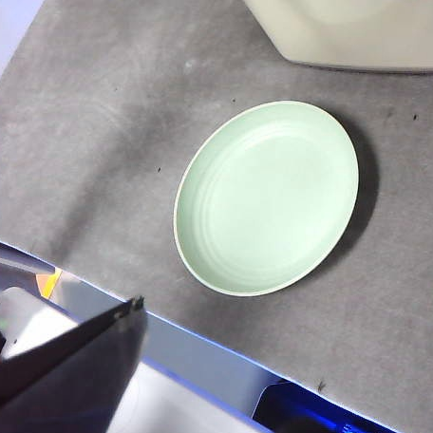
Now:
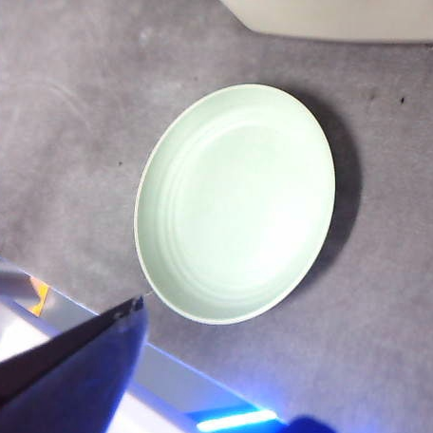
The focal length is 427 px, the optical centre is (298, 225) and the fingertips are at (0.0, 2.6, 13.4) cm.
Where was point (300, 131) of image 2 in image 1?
[328, 140]
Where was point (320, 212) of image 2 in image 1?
[342, 205]
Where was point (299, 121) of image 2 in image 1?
[328, 131]
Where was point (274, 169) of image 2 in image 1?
[304, 171]
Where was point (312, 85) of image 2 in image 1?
[337, 106]
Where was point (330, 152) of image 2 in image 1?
[355, 155]
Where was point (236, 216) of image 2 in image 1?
[266, 210]
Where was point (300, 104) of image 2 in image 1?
[330, 117]
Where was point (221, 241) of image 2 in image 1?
[251, 231]
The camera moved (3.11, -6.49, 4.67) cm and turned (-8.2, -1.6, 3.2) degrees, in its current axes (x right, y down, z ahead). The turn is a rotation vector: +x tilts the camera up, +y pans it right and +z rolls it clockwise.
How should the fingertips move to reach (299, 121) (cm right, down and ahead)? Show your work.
Same point in image 1: (328, 131)
Lens distortion: small
Corrected for the turn = (328, 131) rotated by (8.2, 1.6, -3.2) degrees = (334, 62)
Shift in y = 62 - 121 = -59 px
Pixels from centre = 62 - 225 = -163 px
Depth = (focal length * move down - pixels from centre * move ahead) / shift = (427 * (-6.49) - (-163) * 4.67) / (-59) = (-2771.23 - (-761.21)) / (-59) = -2010.02 / (-59) = 34.1 cm
Right of the camera = (x - centre x) * depth / focal length = (299 - 298) * 34.1 / 427 = 0.1 cm
Down from the camera = (y - centre y) * depth / focal length = (121 - 225) * 34.1 / 427 = -8.3 cm
From the fingertips = (right, down, depth) - fingertips = (0.1, -8.3, 34.1) - (0.0, 2.6, 13.4) = (0.1, -10.9, 20.7) cm
Between the fingers? no
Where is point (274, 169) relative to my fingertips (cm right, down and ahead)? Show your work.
Same point in image 1: (304, 171)
Lens distortion: small
Corrected for the turn = (304, 171) rotated by (8.2, 1.6, -3.2) degrees = (311, 107)
Shift in y = 107 - 169 = -62 px
Pixels from centre = 107 - 225 = -118 px
Depth = (focal length * move down - pixels from centre * move ahead) / shift = (427 * (-6.49) - (-118) * 4.67) / (-62) = (-2771.23 - (-551.06)) / (-62) = -2220.17 / (-62) = 35.8 cm
Right of the camera = (x - centre x) * depth / focal length = (274 - 298) * 35.8 / 427 = -2.0 cm
Down from the camera = (y - centre y) * depth / focal length = (169 - 225) * 35.8 / 427 = -4.7 cm
From the fingertips = (right, down, depth) - fingertips = (-2.0, -4.7, 35.8) - (0.0, 2.6, 13.4) = (-2.0, -7.3, 22.4) cm
Between the fingers? no
